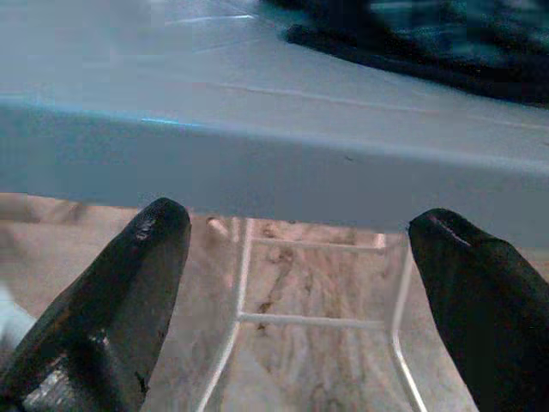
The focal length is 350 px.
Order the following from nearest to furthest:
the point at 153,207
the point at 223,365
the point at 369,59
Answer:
the point at 153,207, the point at 369,59, the point at 223,365

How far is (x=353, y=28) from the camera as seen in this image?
0.633 ft

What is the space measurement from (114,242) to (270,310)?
0.888 m

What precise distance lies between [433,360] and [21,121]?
3.193 feet

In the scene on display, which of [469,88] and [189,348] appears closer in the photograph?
[469,88]

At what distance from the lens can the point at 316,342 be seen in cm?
86.2

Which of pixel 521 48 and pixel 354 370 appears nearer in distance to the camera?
pixel 521 48

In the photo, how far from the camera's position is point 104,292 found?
0.060 meters

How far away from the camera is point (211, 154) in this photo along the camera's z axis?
119 mm

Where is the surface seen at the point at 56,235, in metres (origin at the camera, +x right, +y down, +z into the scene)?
(-0.655, 0.097, 1.039)

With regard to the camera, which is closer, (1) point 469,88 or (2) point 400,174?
(2) point 400,174

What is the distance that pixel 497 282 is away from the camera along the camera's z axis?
66mm

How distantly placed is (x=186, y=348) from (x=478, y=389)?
84.6cm

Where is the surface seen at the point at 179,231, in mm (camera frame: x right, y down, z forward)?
(-26, 8, 94)

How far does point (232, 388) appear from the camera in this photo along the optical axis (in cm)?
76.6

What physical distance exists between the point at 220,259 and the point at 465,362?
98.1cm

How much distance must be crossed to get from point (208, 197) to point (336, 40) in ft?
0.425

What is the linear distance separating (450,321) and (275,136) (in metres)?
0.073

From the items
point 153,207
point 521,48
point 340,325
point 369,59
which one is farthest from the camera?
point 340,325

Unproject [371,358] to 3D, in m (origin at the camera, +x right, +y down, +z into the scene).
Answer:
(0.233, 0.377, 0.845)

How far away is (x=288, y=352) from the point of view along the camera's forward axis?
837 millimetres

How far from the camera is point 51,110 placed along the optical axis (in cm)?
11.0

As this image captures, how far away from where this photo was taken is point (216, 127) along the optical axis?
0.375ft
